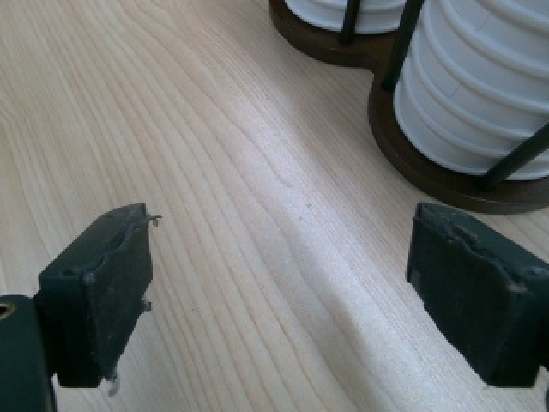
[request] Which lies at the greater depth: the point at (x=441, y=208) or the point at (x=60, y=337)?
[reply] The point at (x=441, y=208) is the farther one.
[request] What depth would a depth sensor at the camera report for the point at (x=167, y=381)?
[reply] Its depth is about 146 mm.
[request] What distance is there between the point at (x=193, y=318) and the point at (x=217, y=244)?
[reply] Somewhere around 34 mm.
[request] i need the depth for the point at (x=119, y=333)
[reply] I'd estimate 77 mm.
